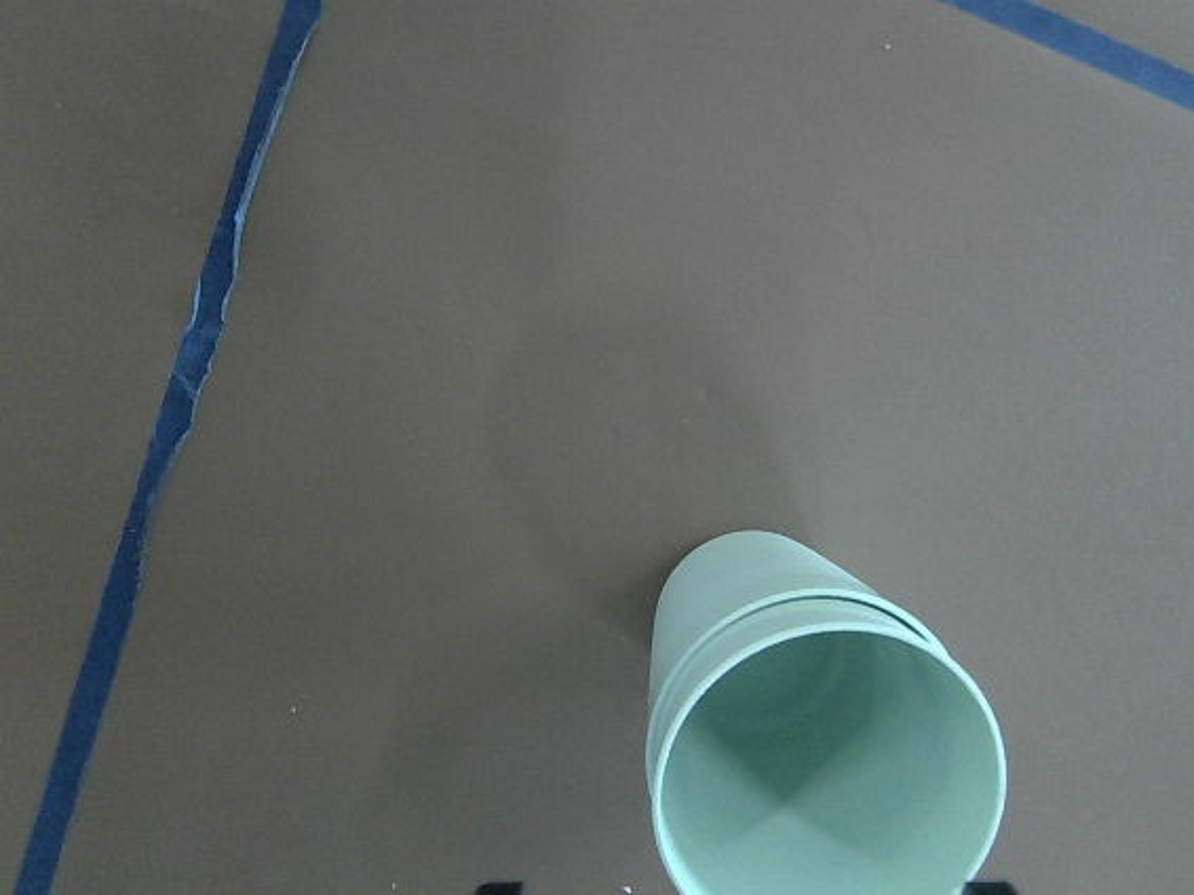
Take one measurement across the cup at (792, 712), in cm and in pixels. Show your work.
Actual span ≈ 8.1 cm
Edge pixels: (650, 712), (992, 712)
Apparent span = 992 - 650 = 342 px
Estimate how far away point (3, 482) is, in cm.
27.0
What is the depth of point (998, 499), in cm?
30.4
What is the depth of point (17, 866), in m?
0.284
